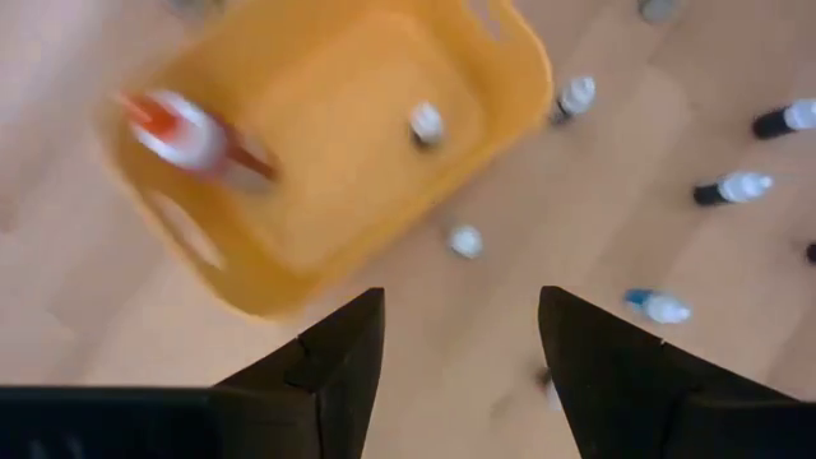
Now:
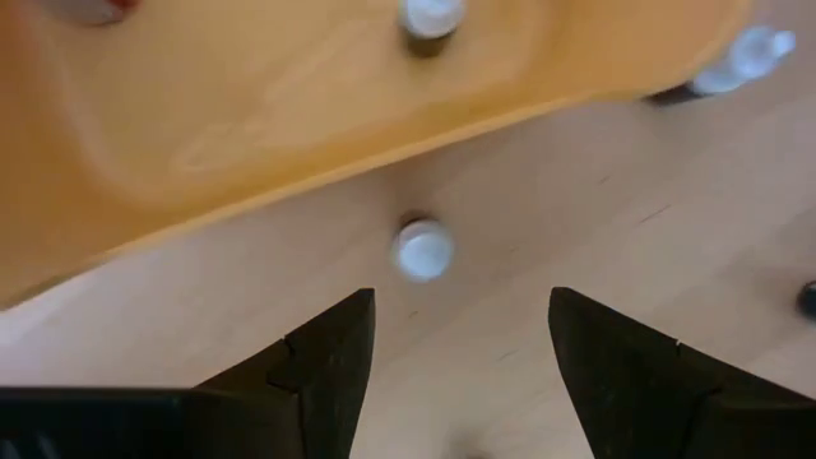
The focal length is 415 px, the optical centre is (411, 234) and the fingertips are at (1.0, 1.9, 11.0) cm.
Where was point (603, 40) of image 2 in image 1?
[510, 113]
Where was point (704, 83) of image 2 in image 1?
[569, 110]
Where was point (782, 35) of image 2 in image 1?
[586, 78]
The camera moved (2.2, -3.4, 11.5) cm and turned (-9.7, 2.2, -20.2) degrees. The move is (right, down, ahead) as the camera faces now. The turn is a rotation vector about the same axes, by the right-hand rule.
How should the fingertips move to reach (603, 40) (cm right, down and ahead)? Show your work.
In image 1: (510, 113)
Lens distortion: small
With the camera's turn undone = (510, 113) rotated by (9.7, -2.2, 20.2) degrees = (549, 78)
Disparity in x = 549 − 603 = -54 px
Pixels from centre = 549 − 411 = 138 px
Depth = (focal length × move right − pixels from centre × move ahead) / disparity = (415 × 2.2 − 138 × 11.5) / (-54) = (913 − 1587) / (-54) = -674 / (-54) = 12.5 cm
Right of the camera = (x − centre x) × depth / focal length = (603 − 411) × 12.5 / 415 = 5.8 cm
Down from the camera = (y − centre y) × depth / focal length = (40 − 234) × 12.5 / 415 = -5.8 cm
Offset = (right, down, depth) − fingertips = (5.8, -5.8, 12.5) − (1.0, 1.9, 11.0) = (4.8, -7.7, 1.5) cm
Is that point where the fingertips would close? no
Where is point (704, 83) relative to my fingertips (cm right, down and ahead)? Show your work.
In image 1: (569, 110)
Lens distortion: small
With the camera's turn undone = (569, 110) rotated by (9.7, -2.2, 20.2) degrees = (606, 97)
Disparity in x = 606 − 704 = -98 px
Pixels from centre = 606 − 411 = 195 px
Depth = (focal length × move right − pixels from centre × move ahead) / disparity = (415 × 2.2 − 195 × 11.5) / (-98) = (913 − 2242.5) / (-98) = -1329.5 / (-98) = 13.6 cm
Right of the camera = (x − centre x) × depth / focal length = (704 − 411) × 13.6 / 415 = 9.6 cm
Down from the camera = (y − centre y) × depth / focal length = (83 − 234) × 13.6 / 415 = -4.9 cm
Offset = (right, down, depth) − fingertips = (9.6, -4.9, 13.6) − (1.0, 1.9, 11.0) = (8.6, -6.8, 2.6) cm
Is that point where the fingertips would close? no
